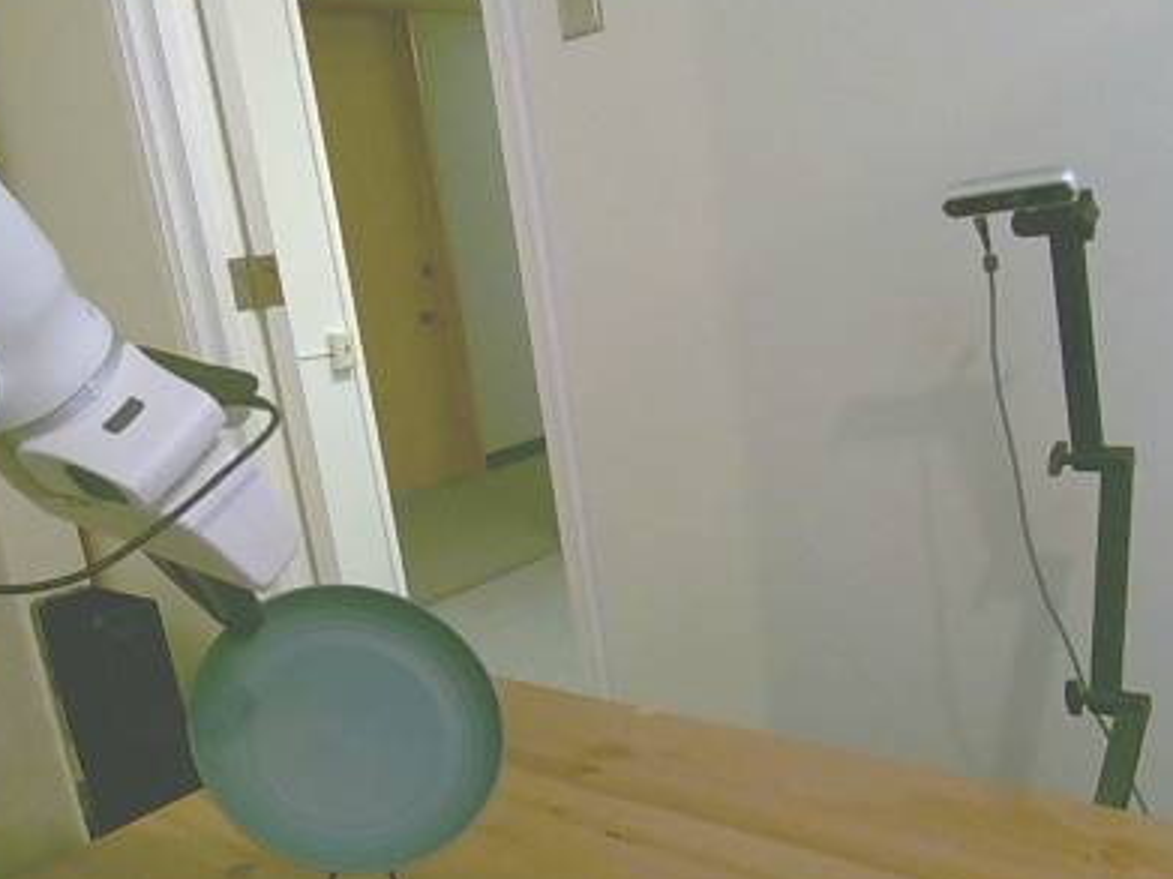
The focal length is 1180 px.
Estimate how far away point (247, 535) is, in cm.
59.1
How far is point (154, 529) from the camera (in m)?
0.621
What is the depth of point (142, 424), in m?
0.561
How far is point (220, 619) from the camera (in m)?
0.721
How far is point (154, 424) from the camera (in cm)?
56.1
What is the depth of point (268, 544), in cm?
60.3
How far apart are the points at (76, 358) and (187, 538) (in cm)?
10.4
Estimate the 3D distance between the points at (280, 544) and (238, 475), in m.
0.045
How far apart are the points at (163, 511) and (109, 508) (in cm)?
8.7
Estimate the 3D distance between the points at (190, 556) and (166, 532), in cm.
1.9
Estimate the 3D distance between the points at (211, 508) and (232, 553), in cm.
2.6
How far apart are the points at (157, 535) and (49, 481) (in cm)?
6.8
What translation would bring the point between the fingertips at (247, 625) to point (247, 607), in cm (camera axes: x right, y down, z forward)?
0.7, -1.2, -2.0
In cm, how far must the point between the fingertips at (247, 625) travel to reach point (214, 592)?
5.7
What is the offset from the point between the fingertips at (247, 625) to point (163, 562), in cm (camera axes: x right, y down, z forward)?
-3.2, -4.1, -5.3
